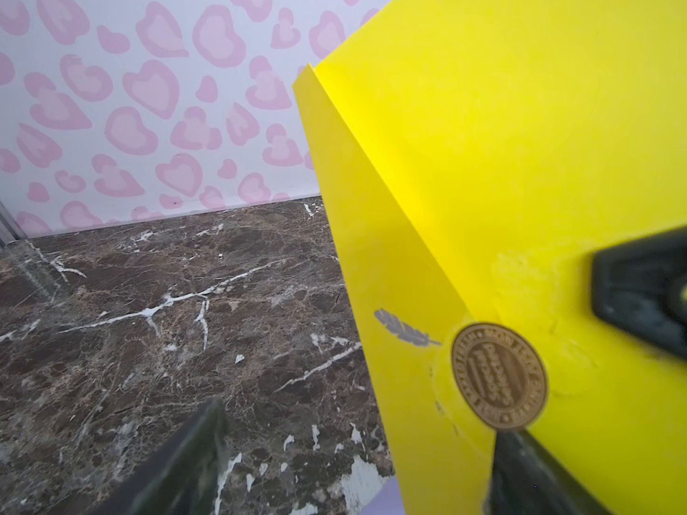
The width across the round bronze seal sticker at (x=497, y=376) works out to 2.1 cm.
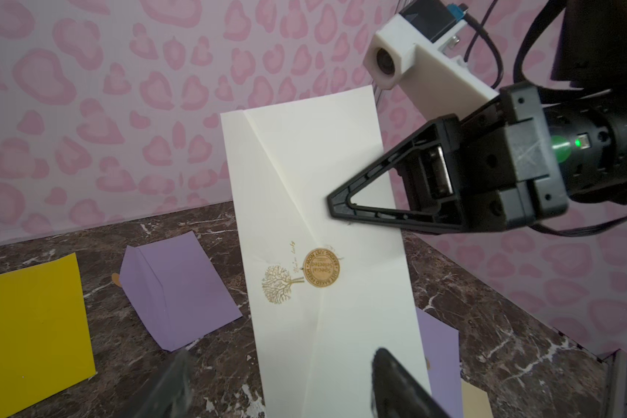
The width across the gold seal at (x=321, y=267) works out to 2.5 cm.
